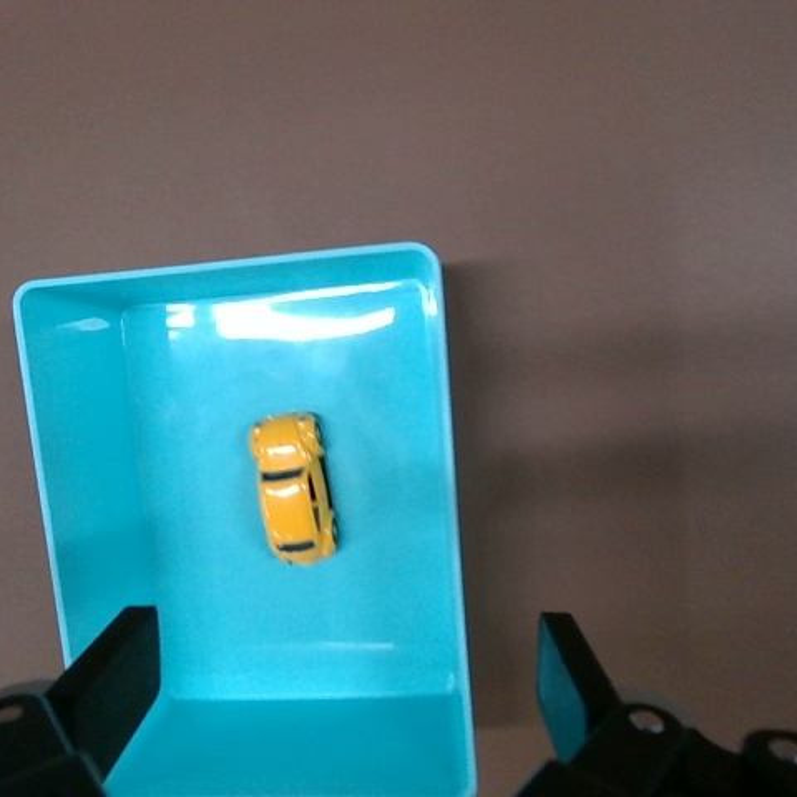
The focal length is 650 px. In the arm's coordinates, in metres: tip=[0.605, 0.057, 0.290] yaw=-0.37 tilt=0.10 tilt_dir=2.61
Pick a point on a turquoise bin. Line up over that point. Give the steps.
Turquoise bin: pixel (316, 679)
Going straight down, the gripper lands at: (419, 464)
Error right in the picture ≈ -0.080 m
Error up in the picture ≈ -0.162 m
Picture right, in the arm's axes = (cos(yaw), sin(yaw)) = (cos(-0.37), sin(-0.37)) = (0.932, -0.362)
Picture up, in the arm's axes = (-sin(yaw), cos(yaw)) = (0.362, 0.932)
Move = error right × picture right + error up × picture up = -0.080 × (0.932, -0.362) + (-0.162) × (0.362, 0.932) = (-0.133, -0.122) m
New position = tip + move = (0.605, 0.057) + (-0.133, -0.122) = (0.472, -0.065) m
Distance to move = √((-0.133)² + (-0.122)²) = 0.180 m
Lined up before moving (within 0.02 m)? 0.180 ≥ 0.02, so no
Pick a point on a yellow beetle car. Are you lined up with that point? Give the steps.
Yellow beetle car: pixel (283, 440)
Going straight down, the gripper lands at: (419, 464)
Error right in the picture ≈ -0.088 m
Error up in the picture ≈ 0.022 m
Picture right, in the arm's axes = (cos(yaw), sin(yaw)) = (cos(-0.37), sin(-0.37)) = (0.932, -0.362)
Picture up, in the arm's axes = (-sin(yaw), cos(yaw)) = (0.362, 0.932)
Move = error right × picture right + error up × picture up = -0.088 × (0.932, -0.362) + 0.022 × (0.362, 0.932) = (-0.074, 0.052) m
New position = tip + move = (0.605, 0.057) + (-0.074, 0.052) = (0.531, 0.109) m
Distance to move = √((-0.074)² + 0.052²) = 0.090 m
Lined up (within 0.02 m)? 0.090 ≥ 0.02, so no
